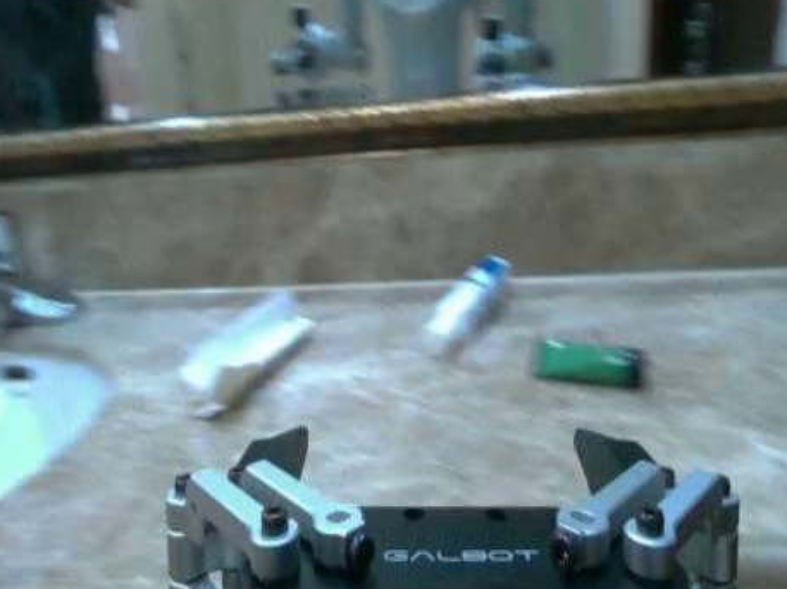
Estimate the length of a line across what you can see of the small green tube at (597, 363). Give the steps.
True size ~ 9.8 cm
Edges: (533, 357), (645, 369)
Size in the image = sqrt((645 - 533)**2 + (369 - 357)**2) = 113 px
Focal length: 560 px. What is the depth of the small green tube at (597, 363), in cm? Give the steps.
Distance from the camera = focal length * true size / size in the image = 560 * 9.8 / 113 = 48.6 cm
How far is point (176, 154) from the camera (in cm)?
74.0
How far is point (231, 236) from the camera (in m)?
0.75
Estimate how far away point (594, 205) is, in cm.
67.6
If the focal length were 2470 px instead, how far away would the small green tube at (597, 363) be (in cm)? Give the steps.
Distance from the camera = focal length * true size / size in the image = 2470 * 9.8 / 113 = 214.2 cm
